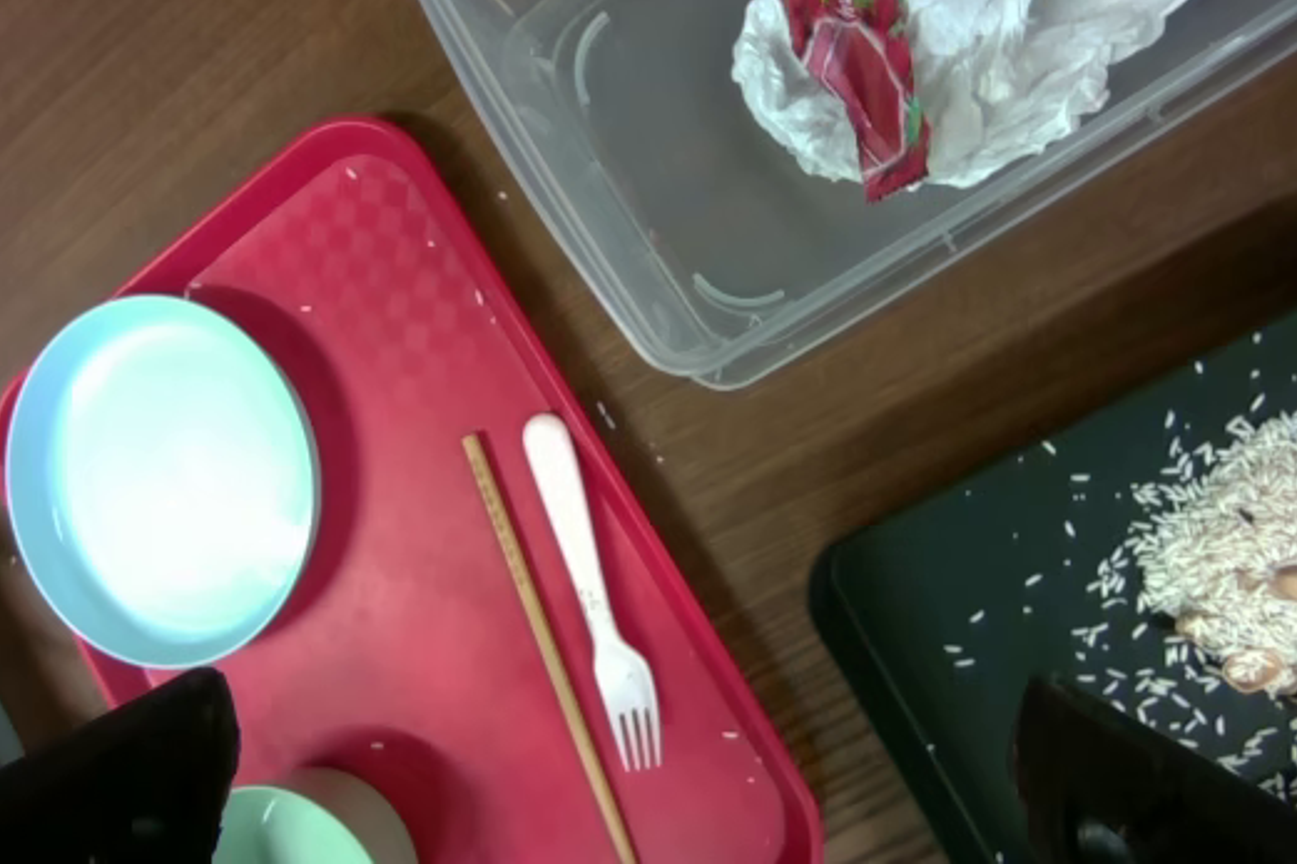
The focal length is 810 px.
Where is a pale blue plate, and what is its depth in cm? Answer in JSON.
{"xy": [163, 489], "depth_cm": 41.6}
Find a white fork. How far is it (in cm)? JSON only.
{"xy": [621, 668], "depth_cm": 35.6}
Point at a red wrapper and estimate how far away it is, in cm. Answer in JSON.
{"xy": [860, 43], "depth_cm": 29.3}
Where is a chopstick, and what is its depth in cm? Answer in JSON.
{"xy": [471, 441], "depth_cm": 37.3}
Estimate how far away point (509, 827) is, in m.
0.38
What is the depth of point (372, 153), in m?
0.38
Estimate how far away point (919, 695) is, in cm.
33.6
